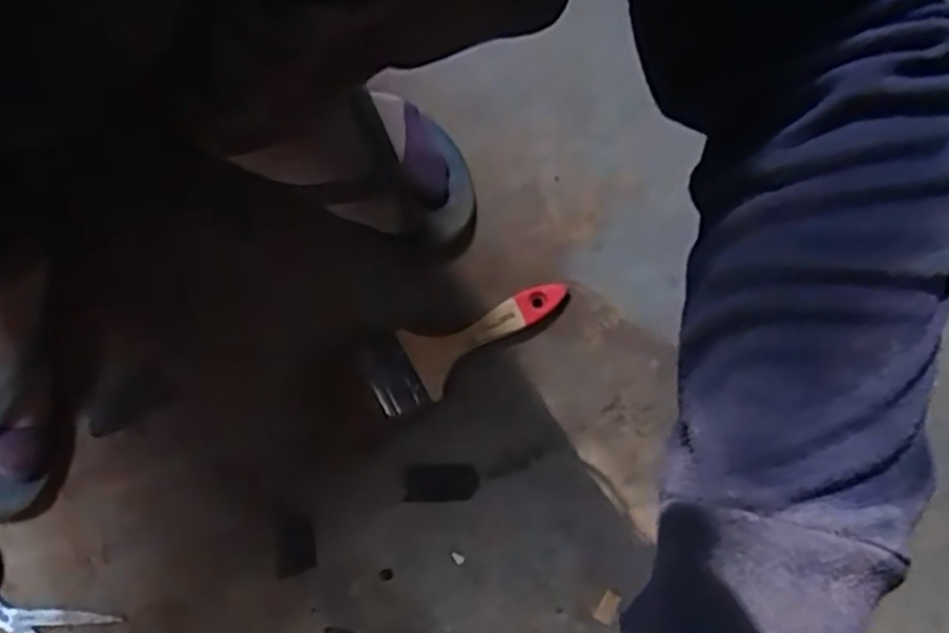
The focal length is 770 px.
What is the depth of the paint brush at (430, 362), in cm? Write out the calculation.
Edge pixels: (358, 359), (569, 296)
Actual size parallel to the image plane ~ 16.0 cm
Size in the image = sqrt((569 - 358)**2 + (359 - 296)**2) = 220 px
Depth = focal length * actual size / size in the image = 770 * 16.0 / 220 = 56.0 cm
